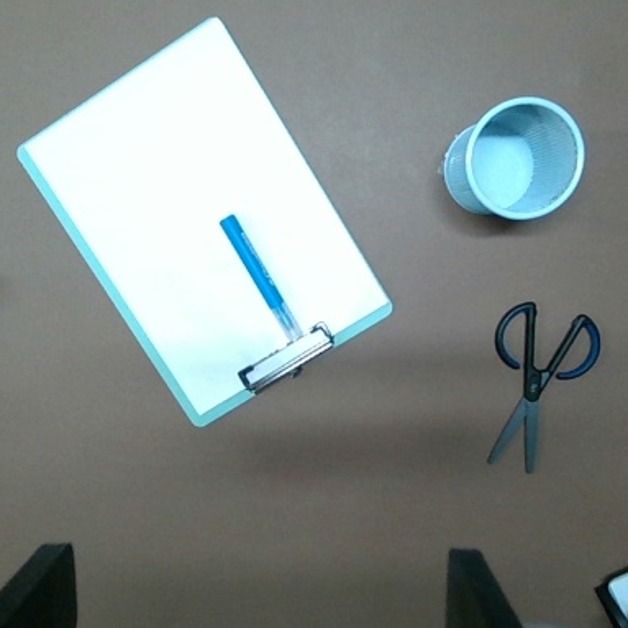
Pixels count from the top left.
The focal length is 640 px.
Operator: If only the left half of the picture were kept, would the scissors seen at (536, 379) be cropped out?
Robot: Yes.
Operator: To crop away whatever lies beyond the scissors seen at (536, 379), on the side opposite the blue marker seen at (230, 223), which edge of the image would you trim, left or right?
Robot: Right.
